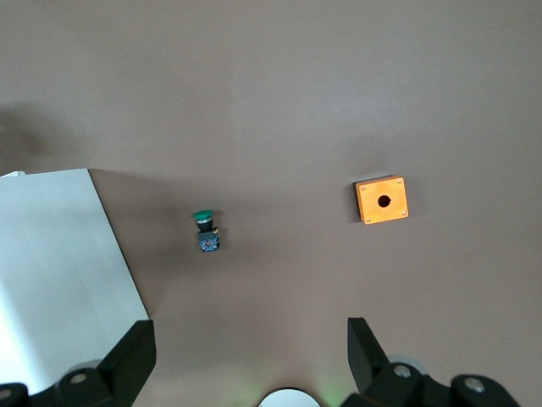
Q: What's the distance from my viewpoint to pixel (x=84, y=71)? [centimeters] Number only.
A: 61.8
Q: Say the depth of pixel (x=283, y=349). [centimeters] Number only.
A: 70.6
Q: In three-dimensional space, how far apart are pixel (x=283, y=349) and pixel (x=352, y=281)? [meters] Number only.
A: 0.214
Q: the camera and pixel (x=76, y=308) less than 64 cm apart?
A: Yes
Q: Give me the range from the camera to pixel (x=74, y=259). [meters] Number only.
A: 0.535
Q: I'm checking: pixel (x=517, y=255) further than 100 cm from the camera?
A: No
